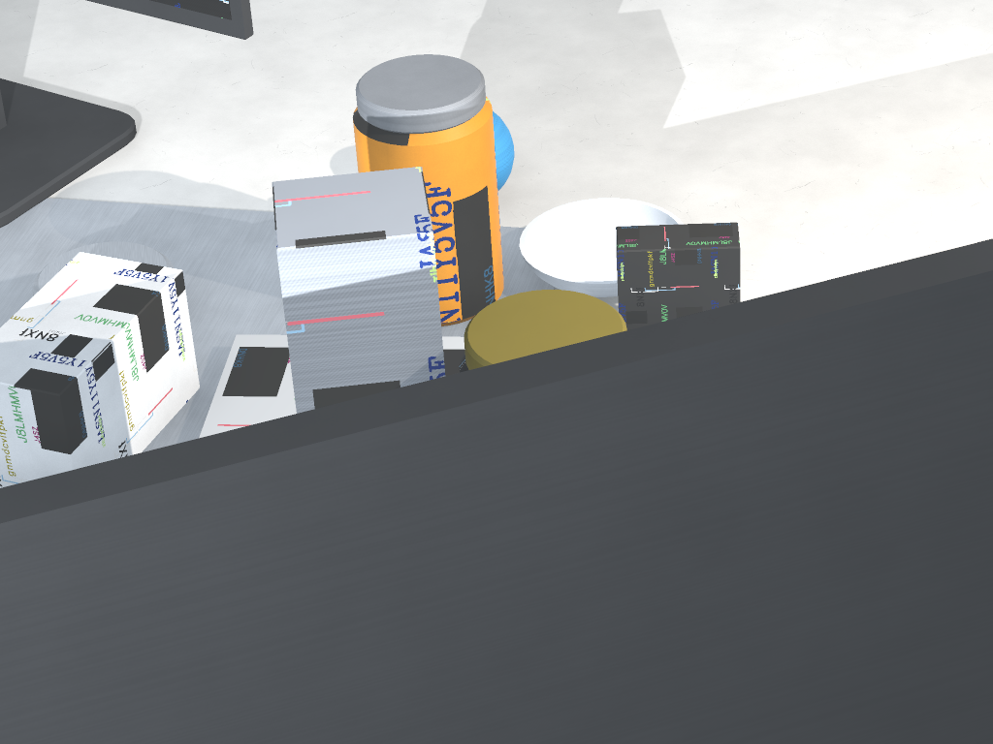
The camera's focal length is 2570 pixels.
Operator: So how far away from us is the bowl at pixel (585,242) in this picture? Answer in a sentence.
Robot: The bowl at pixel (585,242) sits about 1.59 m away.
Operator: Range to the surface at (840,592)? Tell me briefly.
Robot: Roughly 1.00 m from the viewpoint.
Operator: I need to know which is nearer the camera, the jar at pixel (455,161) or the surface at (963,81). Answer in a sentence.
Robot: The jar at pixel (455,161) is closer to the camera.
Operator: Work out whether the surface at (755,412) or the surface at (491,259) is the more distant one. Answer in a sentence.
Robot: I think the surface at (491,259).
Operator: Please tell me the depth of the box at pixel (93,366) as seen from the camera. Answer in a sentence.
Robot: The depth is 1.37 m.
